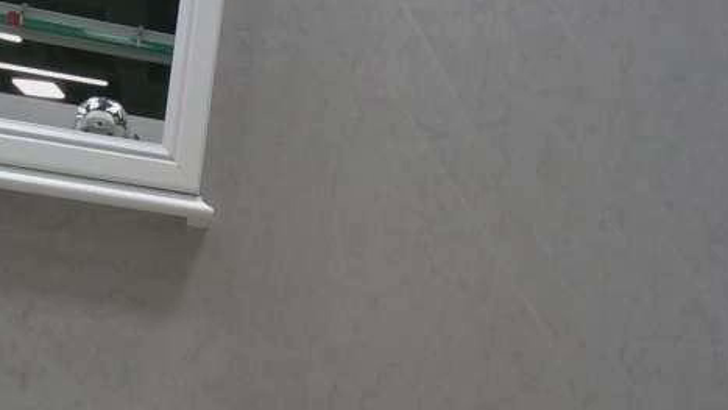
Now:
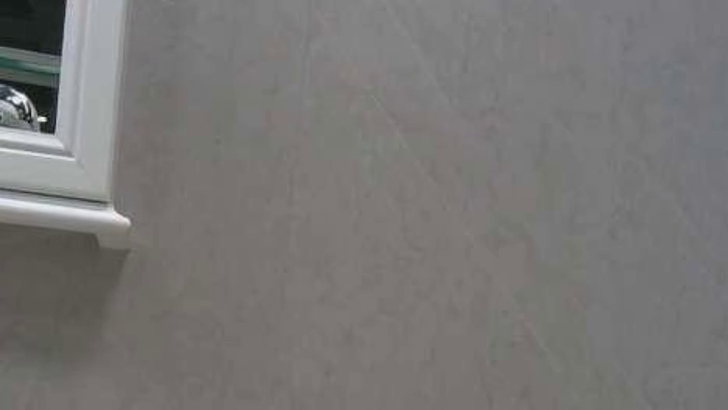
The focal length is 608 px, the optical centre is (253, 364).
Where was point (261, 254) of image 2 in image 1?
[308, 235]
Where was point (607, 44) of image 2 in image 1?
[609, 66]
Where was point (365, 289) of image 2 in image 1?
[390, 265]
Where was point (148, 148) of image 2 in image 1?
[225, 149]
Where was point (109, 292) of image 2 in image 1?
[191, 260]
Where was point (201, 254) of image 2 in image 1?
[262, 233]
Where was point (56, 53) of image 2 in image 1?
[164, 82]
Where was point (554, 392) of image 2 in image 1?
[543, 355]
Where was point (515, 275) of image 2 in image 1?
[515, 258]
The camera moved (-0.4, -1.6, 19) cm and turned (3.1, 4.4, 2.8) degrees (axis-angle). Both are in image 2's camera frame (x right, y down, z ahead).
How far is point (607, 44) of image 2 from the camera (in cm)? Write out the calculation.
Match in image 1: (609, 66)
Lens distortion: small
With the camera's turn undone = (609, 66) rotated by (-3.1, -4.4, -2.8) degrees = (528, 102)
Disparity in x = 528 − 607 = -79 px
Pixels from centre = 528 − 253 = 275 px
Depth = (focal length × move right − pixels from centre × move ahead) / disparity = (608 × (-0.4) − 275 × 19) / (-79) = (-243.2 − 5225) / (-79) = -5468.2 / (-79) = 69.2 cm
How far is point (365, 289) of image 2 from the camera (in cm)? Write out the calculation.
Match in image 1: (390, 265)
Lens distortion: small
With the camera's turn undone = (390, 265) rotated by (-3.1, -4.4, -2.8) degrees = (337, 294)
Disparity in x = 337 − 365 = -28 px
Pixels from centre = 337 − 253 = 84 px
Depth = (focal length × move right − pixels from centre × move ahead) / disparity = (608 × (-0.4) − 84 × 19) / (-28) = (-243.2 − 1596) / (-28) = -1839.2 / (-28) = 65.7 cm
